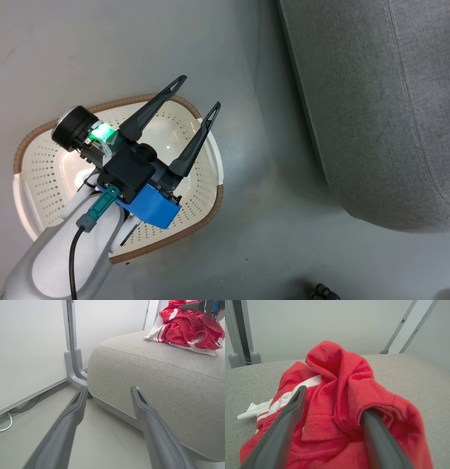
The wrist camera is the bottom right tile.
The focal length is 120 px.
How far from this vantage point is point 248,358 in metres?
0.50

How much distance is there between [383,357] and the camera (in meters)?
0.53

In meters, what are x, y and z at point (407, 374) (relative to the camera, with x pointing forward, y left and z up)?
(0.433, -0.257, 0.037)

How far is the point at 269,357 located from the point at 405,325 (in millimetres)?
988

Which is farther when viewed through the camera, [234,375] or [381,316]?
[381,316]

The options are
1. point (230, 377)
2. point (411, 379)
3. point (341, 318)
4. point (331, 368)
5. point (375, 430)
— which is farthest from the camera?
point (341, 318)

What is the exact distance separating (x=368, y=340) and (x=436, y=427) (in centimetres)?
75.3

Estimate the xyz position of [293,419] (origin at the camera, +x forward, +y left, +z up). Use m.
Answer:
(0.074, 0.030, -0.023)

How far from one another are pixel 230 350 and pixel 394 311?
3.266 feet

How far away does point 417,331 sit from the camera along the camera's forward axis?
2.837ft

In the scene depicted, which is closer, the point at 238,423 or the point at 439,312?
the point at 238,423

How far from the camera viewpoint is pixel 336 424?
95 mm

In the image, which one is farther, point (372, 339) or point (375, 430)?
point (372, 339)

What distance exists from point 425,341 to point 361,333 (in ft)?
1.54

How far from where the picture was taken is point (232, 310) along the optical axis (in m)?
0.36

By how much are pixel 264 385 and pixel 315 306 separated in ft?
1.49

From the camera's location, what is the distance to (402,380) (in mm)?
388

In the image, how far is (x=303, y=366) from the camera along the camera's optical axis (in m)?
0.14

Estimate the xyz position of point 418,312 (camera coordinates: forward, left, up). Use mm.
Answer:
(809, -573, 509)

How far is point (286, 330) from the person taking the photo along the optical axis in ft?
1.67

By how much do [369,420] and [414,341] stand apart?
106.0 cm

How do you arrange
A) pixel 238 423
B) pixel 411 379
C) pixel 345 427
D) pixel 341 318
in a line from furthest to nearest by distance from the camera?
pixel 341 318
pixel 411 379
pixel 238 423
pixel 345 427

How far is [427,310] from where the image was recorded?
2.543 feet
